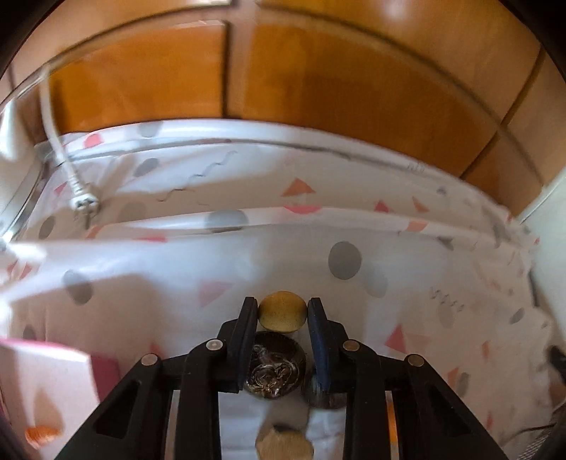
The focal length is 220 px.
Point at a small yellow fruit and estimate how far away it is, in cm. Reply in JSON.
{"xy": [282, 311], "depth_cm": 12.0}
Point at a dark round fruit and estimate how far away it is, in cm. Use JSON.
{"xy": [274, 368], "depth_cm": 10.7}
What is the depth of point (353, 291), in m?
0.168
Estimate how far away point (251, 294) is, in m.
0.151
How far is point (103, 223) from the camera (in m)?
0.153
